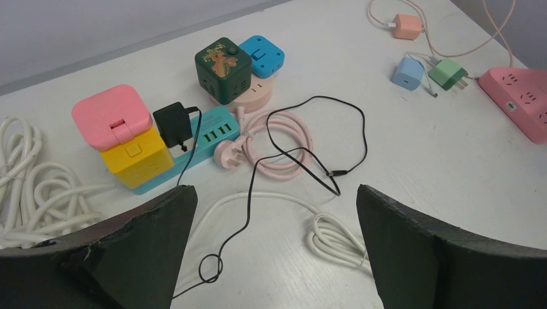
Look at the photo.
[request] In the unaltered camera image, is the pink cube at <106, 112> to the left or right of the gripper?
[reply] left
[request] To push the loose pink plug at <228, 154> away from the pink cube at <106, 112>, which side of the loose pink plug at <228, 154> does my hand go on, right or left, from the camera's view?
[reply] left
[request] Of the loose pink plug at <228, 154> or the yellow cube at <135, 155>, which one would someone be wrong to call the one on the left in this photo?
[reply] the loose pink plug
